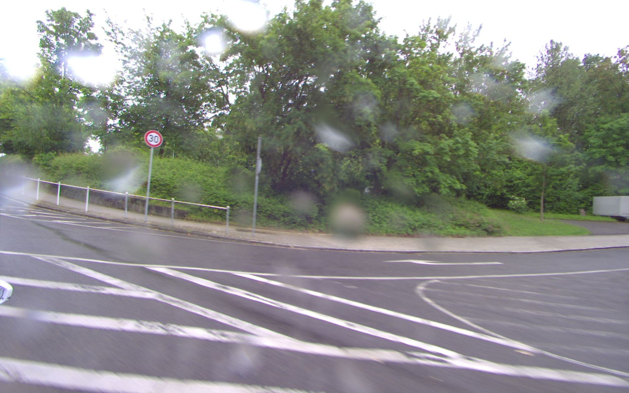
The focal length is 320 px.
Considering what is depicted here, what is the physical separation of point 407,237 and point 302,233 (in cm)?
610

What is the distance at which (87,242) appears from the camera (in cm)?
773

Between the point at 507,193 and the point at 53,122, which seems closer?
the point at 53,122

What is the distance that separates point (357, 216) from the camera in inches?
735

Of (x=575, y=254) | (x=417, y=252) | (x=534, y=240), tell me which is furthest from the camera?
(x=534, y=240)

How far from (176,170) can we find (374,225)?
434 inches

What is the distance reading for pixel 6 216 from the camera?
33.8ft

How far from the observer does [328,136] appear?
16.9 meters

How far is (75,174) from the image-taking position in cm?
1820

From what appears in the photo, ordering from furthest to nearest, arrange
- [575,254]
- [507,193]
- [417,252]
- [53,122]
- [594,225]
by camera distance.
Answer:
[507,193]
[594,225]
[53,122]
[575,254]
[417,252]

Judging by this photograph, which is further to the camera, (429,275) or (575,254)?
(575,254)

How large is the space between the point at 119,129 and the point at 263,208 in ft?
37.4

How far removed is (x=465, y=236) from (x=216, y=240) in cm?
1612

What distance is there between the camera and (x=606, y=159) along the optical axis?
3959 cm

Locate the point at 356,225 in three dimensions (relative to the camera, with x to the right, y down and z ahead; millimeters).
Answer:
(2233, 1100, 17886)

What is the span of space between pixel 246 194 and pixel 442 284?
1106 cm

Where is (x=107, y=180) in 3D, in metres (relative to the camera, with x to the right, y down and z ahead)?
(-10.82, -1.25, 16.77)

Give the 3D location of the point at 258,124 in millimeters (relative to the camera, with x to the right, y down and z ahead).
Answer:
(-2497, -3384, 14140)

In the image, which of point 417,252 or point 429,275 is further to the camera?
point 417,252

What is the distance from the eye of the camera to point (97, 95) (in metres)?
18.7

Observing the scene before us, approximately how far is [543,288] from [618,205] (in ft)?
125

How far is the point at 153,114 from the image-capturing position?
20679 millimetres

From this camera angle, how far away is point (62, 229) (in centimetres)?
907
